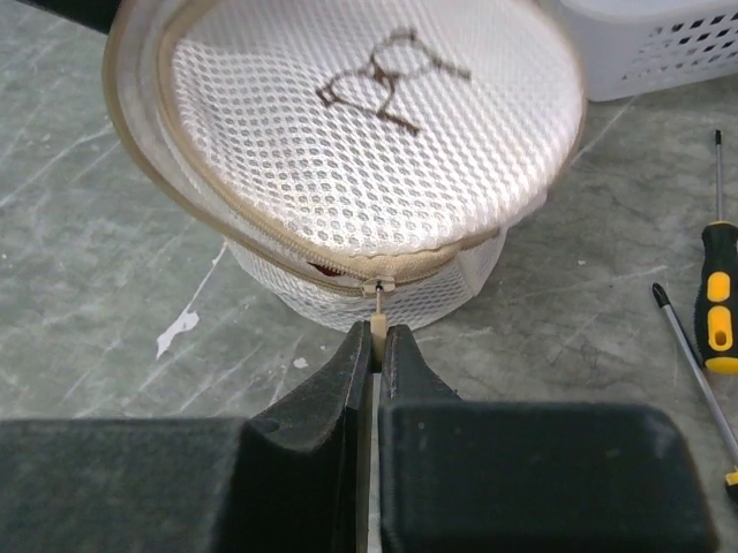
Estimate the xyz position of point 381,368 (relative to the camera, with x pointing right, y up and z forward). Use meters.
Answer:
(0.003, -0.019, 0.105)

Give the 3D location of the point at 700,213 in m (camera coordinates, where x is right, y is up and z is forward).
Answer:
(0.195, 0.037, 0.280)

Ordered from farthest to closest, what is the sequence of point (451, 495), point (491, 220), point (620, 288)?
point (620, 288)
point (491, 220)
point (451, 495)

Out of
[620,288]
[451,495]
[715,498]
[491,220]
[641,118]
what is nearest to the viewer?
[451,495]

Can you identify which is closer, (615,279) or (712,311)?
(712,311)

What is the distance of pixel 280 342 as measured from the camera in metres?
0.296

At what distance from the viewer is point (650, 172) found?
0.973 ft

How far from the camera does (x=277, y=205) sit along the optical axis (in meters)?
0.145

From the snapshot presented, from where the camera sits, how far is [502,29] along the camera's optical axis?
0.560 feet

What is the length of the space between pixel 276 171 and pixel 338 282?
0.125ft

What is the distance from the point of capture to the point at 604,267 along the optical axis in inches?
10.93

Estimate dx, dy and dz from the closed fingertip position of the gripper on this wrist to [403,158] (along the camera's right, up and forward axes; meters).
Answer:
(0.006, 0.054, 0.003)

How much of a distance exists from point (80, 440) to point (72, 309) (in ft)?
1.131

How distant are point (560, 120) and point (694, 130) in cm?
20.1

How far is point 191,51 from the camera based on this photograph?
0.165 meters

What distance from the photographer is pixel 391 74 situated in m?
0.163

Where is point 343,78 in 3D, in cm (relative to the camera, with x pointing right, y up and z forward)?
(-0.8, 6.4, 16.3)

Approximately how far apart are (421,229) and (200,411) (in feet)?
0.665

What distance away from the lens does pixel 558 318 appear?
271mm

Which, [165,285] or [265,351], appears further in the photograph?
[165,285]

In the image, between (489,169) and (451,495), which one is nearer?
(451,495)

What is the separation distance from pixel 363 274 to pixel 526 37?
0.105m

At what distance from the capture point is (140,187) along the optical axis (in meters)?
0.365

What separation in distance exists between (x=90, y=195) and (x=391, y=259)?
1.025 ft

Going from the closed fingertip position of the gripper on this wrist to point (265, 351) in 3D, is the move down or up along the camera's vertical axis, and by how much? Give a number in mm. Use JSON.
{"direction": "down", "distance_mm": 26}

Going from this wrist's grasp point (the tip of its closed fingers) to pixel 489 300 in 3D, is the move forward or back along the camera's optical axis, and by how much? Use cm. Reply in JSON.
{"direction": "forward", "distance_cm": 13.3}

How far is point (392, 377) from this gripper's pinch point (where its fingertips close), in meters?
0.049
